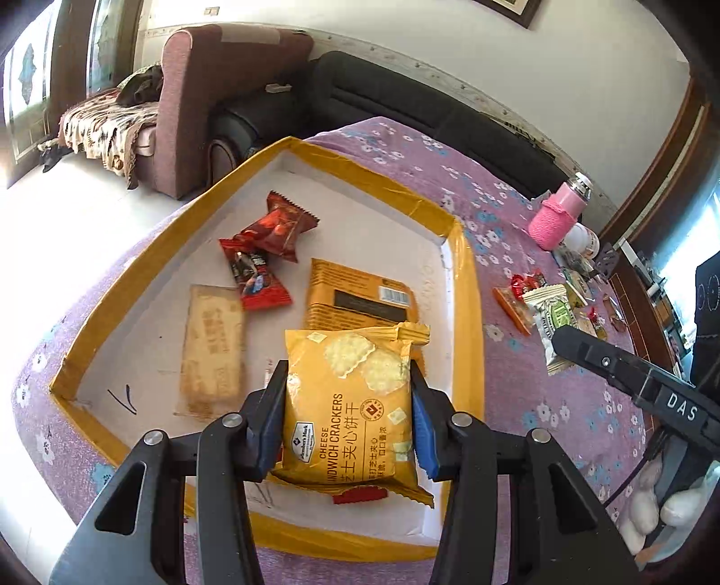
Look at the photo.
[INFO] the pale wafer at (x=211, y=351) depth: 5.7 inches
[INFO] less depth (the orange pack at (x=355, y=296) vs the tray at (x=468, y=288)): the orange pack
[INFO] camera range to the yellow cracker pack at (x=348, y=405): 3.6 inches
[INFO] true distance the yellow cracker pack at (x=348, y=405) to point (x=478, y=400): 4.5 inches
